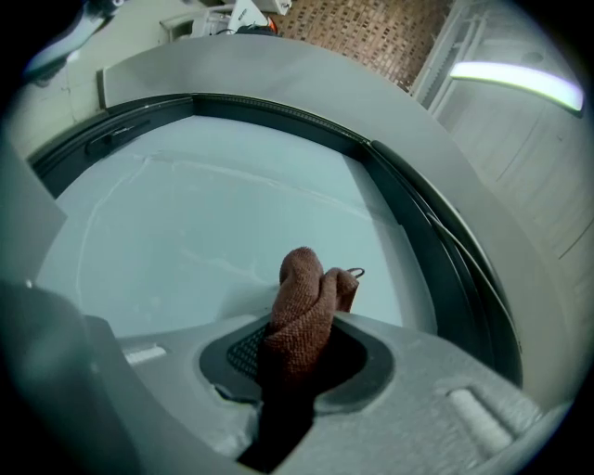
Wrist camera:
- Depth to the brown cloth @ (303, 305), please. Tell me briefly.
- Roughly 7.5 centimetres from the viewpoint.
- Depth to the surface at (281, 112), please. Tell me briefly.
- Roughly 41.4 centimetres from the viewpoint.
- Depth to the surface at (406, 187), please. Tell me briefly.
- Roughly 25.8 centimetres from the viewpoint.
